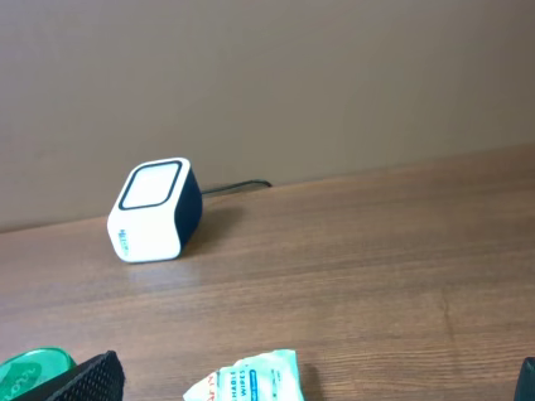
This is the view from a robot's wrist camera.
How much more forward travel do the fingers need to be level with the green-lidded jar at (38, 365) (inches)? 4.5in
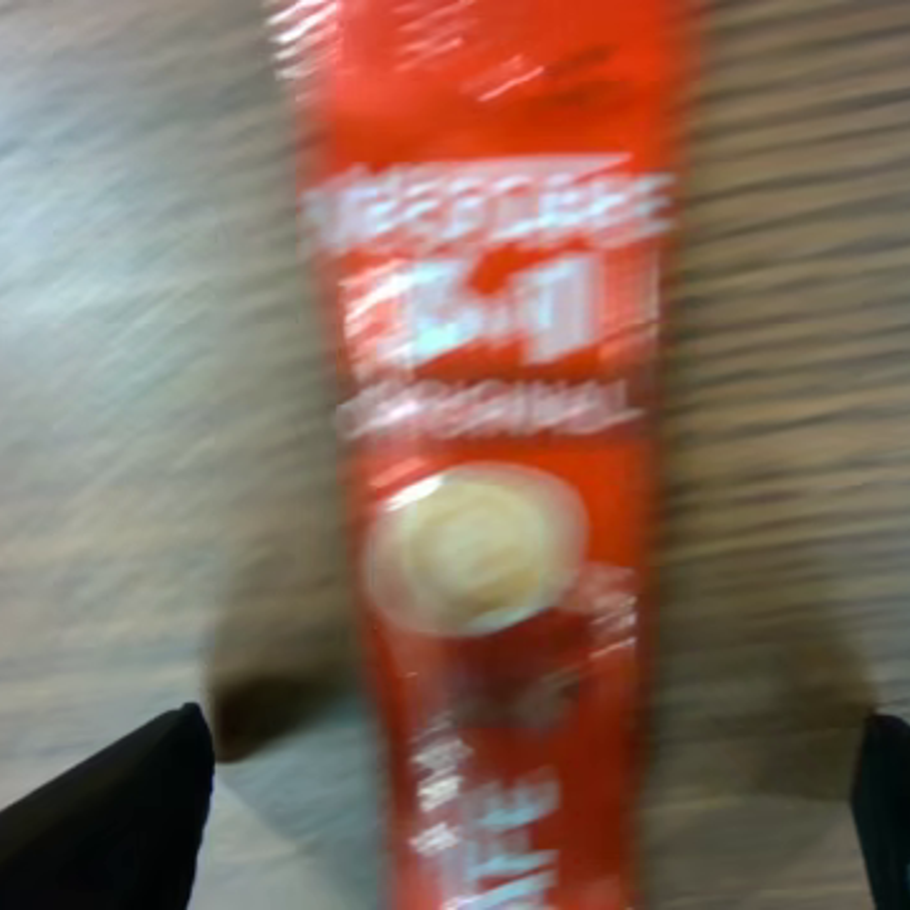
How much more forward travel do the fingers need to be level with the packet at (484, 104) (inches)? 0.3in
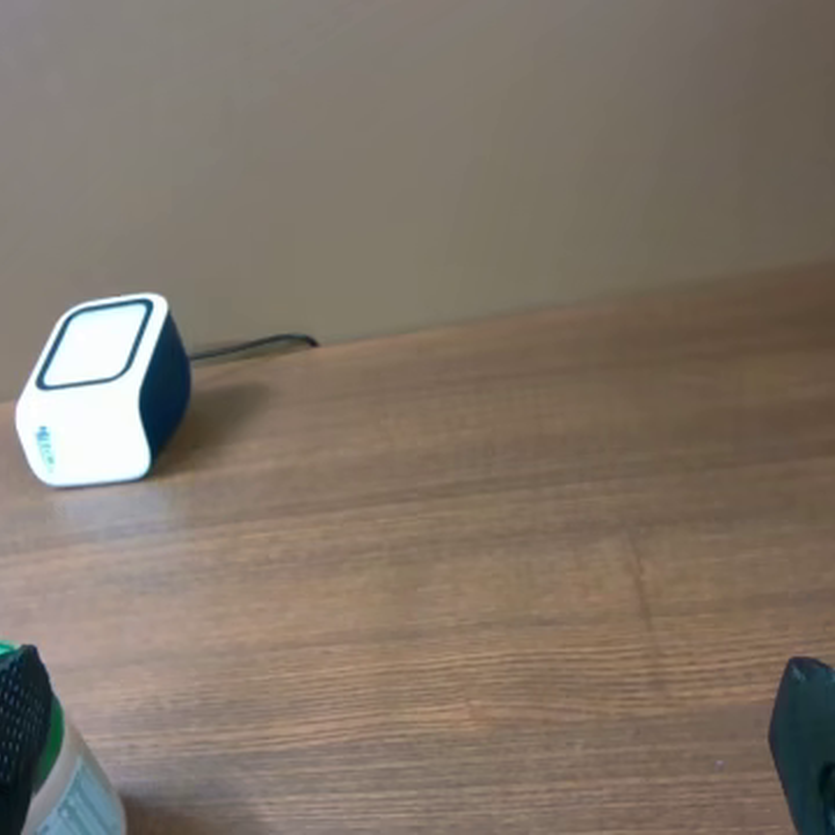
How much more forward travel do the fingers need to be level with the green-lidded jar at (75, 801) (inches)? 3.3in
